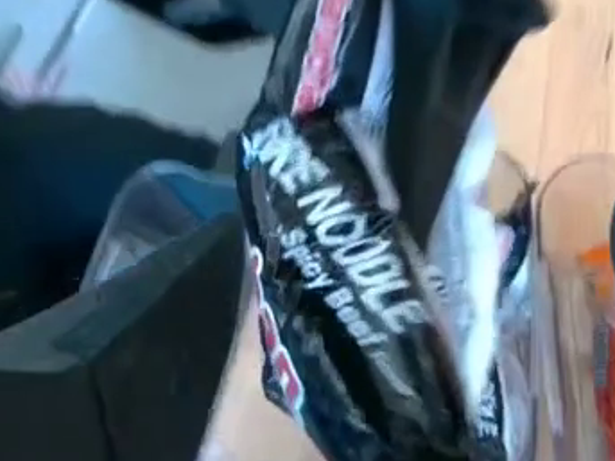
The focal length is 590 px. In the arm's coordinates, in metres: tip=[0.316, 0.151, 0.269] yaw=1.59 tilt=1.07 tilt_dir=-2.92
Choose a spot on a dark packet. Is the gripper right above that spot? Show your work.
Dark packet: pixel (350, 268)
Going straight down, the gripper lands at: (420, 245)
Offset right in the image: about -0.013 m
Offset up in the image: about -0.003 m
Image right, in the arm's axes = (cos(yaw), sin(yaw)) = (cos(1.59), sin(1.59)) = (-0.019, 1.000)
Image up, in the arm's axes = (-sin(yaw), cos(yaw)) = (-1.000, -0.019)
Move = offset right * image right + offset up * image up = -0.013 * (-0.019, 1.000) + (-0.003) * (-1.000, -0.019) = (0.003, -0.013) m
New position = tip + move = (0.316, 0.151) + (0.003, -0.013) = (0.319, 0.138) m
Length of the move = sqrt(0.003^2 + (-0.013)^2) = 0.013 m
Lined up (within 0.02 m)? 0.013 < 0.02, so yes
